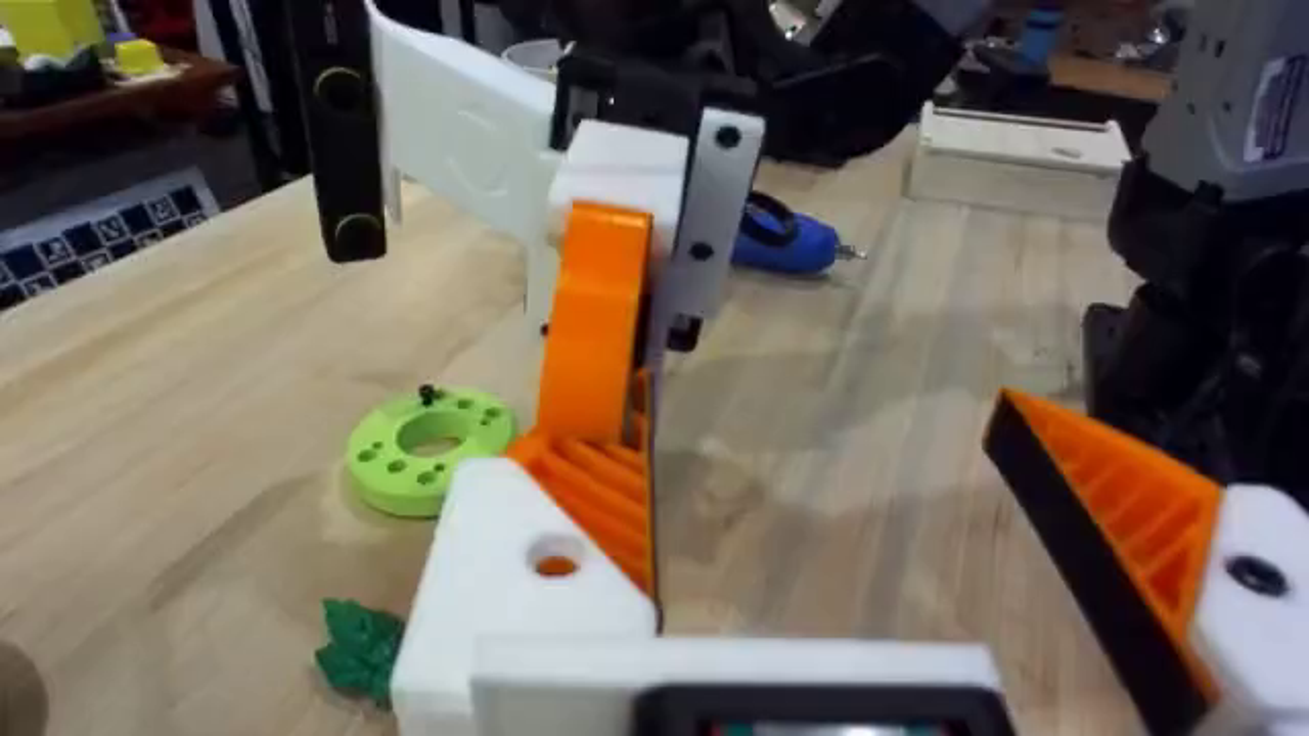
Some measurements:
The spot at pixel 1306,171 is 16.9 cm above the table.
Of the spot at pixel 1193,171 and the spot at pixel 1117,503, the spot at pixel 1193,171 is lower.
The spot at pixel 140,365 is 0.0 cm above the table.
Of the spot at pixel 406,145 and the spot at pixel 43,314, the spot at pixel 43,314 is lower.
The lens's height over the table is 28.8 cm.
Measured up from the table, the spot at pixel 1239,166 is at 16.8 cm.
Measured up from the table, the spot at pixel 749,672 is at 21.5 cm.
